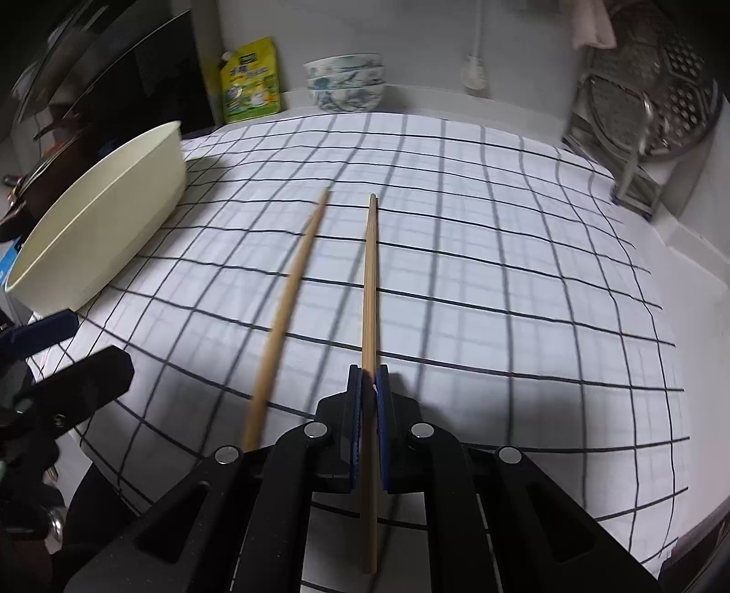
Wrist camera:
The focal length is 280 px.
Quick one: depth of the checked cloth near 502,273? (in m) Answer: Approximately 0.166 m.
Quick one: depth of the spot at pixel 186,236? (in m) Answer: Approximately 0.203 m.
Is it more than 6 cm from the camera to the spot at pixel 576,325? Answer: Yes.
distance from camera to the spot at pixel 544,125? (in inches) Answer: Approximately 13.7 in.
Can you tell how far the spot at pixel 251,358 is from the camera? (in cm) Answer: Approximately 13.8 cm.
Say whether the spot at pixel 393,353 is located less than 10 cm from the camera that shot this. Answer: No.
